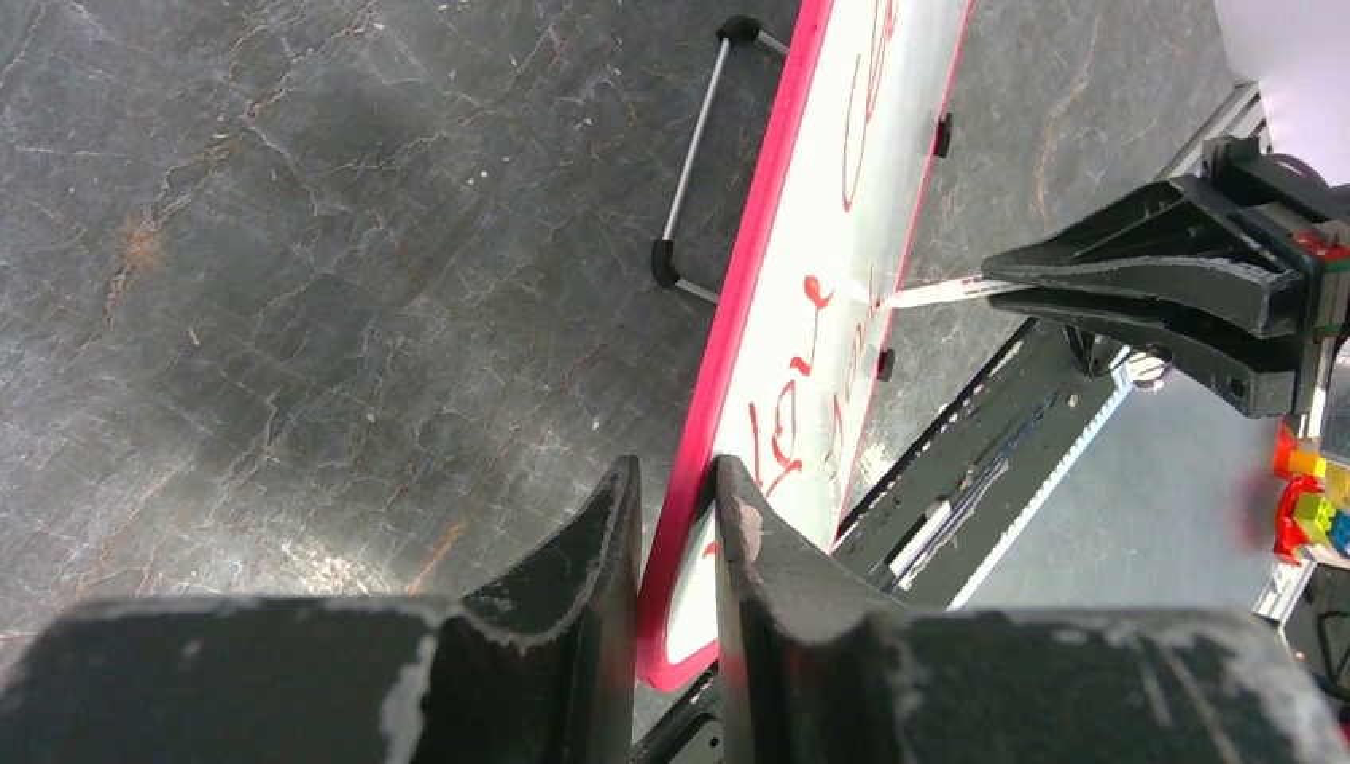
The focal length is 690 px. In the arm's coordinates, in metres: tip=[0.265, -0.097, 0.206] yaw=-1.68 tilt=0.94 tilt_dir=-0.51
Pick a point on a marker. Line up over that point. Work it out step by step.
Marker: pixel (941, 290)
Spot straight below the gripper: (478, 409)
Offset right in the image ≈ 0.201 m
Offset up in the image ≈ 0.056 m
Image right, in the arm's axes = (cos(yaw), sin(yaw)) = (cos(-1.68), sin(-1.68)) = (-0.109, -0.994)
Image up, in the arm's axes = (-sin(yaw), cos(yaw)) = (0.994, -0.109)
Move = offset right · image right + offset up · image up = 0.201 · (-0.109, -0.994) + 0.056 · (0.994, -0.109) = (0.034, -0.206) m
Target = tip + move = (0.265, -0.097) + (0.034, -0.206) = (0.299, -0.303) m
Distance to move = √(0.034² + (-0.206)²) = 0.209 m
Lined up already (within 0.02 m)? 0.209 ≥ 0.02, so no
